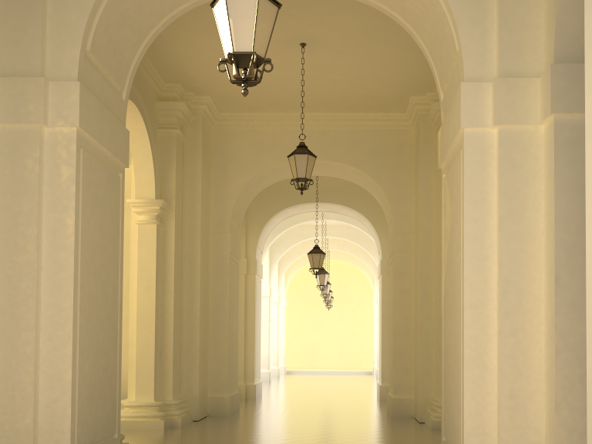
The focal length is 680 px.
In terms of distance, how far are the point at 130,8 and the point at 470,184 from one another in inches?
155

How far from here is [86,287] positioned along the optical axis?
262 inches

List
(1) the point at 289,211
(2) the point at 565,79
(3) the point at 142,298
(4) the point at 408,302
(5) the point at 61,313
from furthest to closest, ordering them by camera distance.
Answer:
1. (1) the point at 289,211
2. (4) the point at 408,302
3. (3) the point at 142,298
4. (5) the point at 61,313
5. (2) the point at 565,79

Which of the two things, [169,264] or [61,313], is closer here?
[61,313]

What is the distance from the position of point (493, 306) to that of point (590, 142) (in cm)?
323

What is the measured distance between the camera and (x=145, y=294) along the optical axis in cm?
1275

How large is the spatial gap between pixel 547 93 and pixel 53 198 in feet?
15.0

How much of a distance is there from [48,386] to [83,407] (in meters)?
0.43

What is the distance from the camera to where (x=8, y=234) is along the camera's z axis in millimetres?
6366

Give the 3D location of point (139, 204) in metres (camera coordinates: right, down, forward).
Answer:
(-2.91, -0.30, 12.95)

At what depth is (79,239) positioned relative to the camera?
6.58 meters

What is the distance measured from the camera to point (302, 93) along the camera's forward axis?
14.1 metres

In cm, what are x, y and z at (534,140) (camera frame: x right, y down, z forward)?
(217, -73, 619)

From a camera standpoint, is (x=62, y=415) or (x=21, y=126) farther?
(x=21, y=126)

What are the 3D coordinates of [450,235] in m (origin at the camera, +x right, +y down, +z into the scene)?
(1.60, 0.14, 6.96)

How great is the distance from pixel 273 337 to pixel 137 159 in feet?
65.6

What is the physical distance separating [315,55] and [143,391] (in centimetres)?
681

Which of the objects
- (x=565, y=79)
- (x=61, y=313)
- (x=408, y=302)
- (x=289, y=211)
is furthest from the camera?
(x=289, y=211)

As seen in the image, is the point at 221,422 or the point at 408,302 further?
the point at 408,302

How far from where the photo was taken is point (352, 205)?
1954 cm

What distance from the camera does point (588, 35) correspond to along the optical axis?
3165mm

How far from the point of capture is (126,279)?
771 inches

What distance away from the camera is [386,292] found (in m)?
19.0
